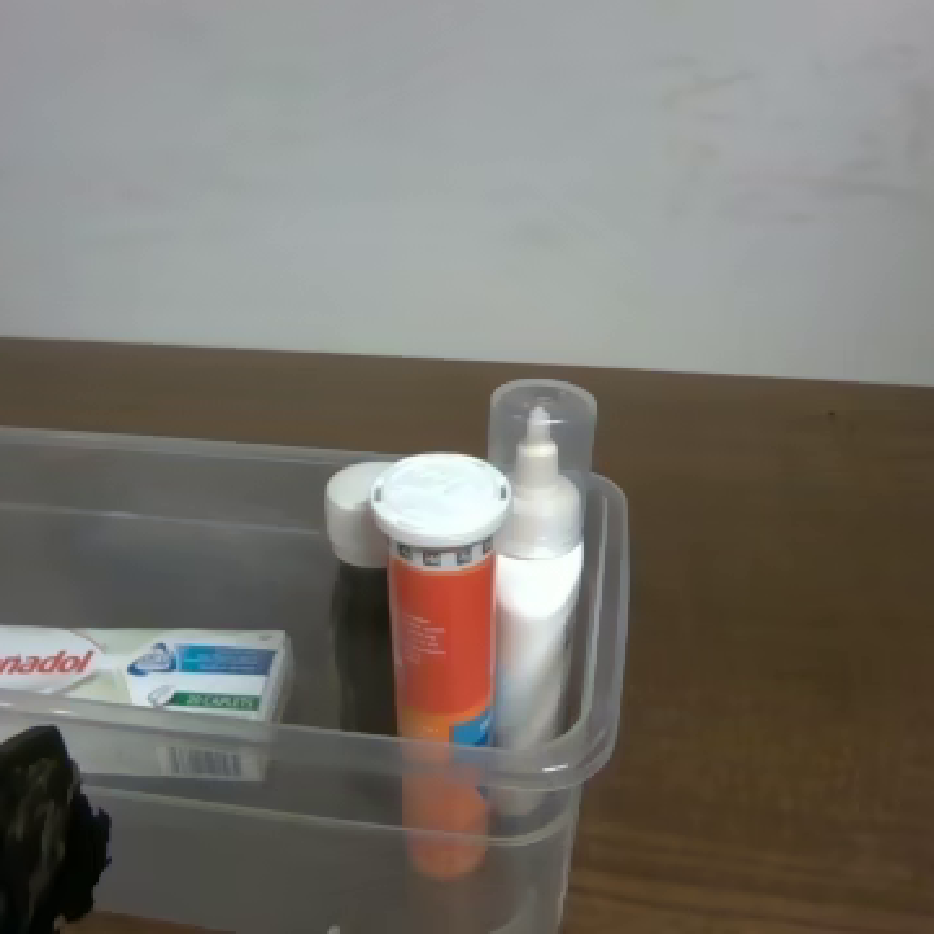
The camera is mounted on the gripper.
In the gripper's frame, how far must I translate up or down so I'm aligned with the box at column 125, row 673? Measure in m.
0.122 m down
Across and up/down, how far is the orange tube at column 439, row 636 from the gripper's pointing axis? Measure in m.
0.010 m to the left and 0.057 m down
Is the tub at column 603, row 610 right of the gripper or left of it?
Right
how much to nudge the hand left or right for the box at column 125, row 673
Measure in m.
0.128 m to the left
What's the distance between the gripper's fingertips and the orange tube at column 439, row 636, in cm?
11.9 cm
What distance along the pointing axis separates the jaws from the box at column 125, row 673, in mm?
170 mm
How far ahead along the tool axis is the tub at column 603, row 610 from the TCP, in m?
0.125 m
